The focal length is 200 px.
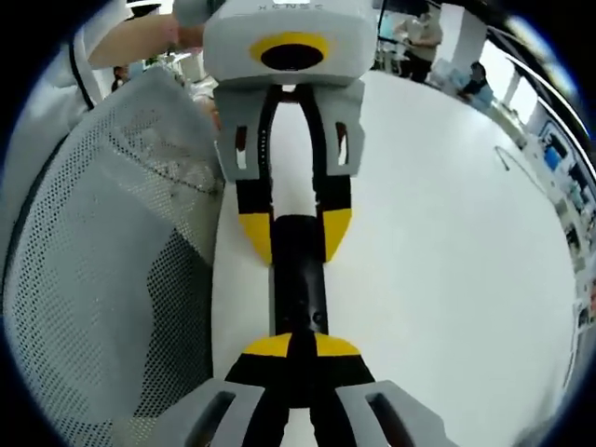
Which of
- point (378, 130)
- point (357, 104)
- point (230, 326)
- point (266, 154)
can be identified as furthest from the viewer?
point (378, 130)

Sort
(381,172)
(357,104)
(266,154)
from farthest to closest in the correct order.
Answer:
(381,172) → (266,154) → (357,104)

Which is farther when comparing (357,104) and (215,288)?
(215,288)

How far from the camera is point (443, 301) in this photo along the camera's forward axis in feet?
0.469

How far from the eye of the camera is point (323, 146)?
108 mm

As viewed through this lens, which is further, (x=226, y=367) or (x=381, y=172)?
(x=381, y=172)

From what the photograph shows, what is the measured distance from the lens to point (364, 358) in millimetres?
126

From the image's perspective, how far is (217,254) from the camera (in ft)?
0.543

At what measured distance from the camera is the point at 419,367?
11.8cm

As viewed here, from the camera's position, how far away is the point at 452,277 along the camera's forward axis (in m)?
0.152

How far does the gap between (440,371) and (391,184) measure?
0.204 metres

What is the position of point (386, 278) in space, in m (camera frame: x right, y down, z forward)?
(0.075, 0.033, 0.155)

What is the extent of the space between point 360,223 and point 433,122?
14.09 inches

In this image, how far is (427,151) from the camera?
9.49 inches

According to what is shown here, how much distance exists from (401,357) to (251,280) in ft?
0.461

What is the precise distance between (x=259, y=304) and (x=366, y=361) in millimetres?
96

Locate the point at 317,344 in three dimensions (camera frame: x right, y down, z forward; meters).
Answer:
(0.009, 0.053, 0.092)

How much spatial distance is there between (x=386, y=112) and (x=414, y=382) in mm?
415

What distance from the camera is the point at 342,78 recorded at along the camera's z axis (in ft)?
0.245

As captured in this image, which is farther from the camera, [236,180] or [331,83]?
[236,180]

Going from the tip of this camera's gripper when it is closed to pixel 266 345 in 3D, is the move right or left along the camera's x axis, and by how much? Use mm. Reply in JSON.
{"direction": "left", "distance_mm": 27}

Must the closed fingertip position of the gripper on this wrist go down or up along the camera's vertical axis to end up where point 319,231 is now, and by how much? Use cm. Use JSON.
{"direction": "up", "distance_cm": 6.2}

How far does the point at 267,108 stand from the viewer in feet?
0.319

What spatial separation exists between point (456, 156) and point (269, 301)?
37.7cm

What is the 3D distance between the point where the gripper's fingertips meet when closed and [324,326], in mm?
9

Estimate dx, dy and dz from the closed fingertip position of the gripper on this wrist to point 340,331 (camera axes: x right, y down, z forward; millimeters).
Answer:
(20, 14, 10)

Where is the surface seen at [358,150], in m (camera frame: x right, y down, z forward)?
(0.037, -0.056, 0.109)
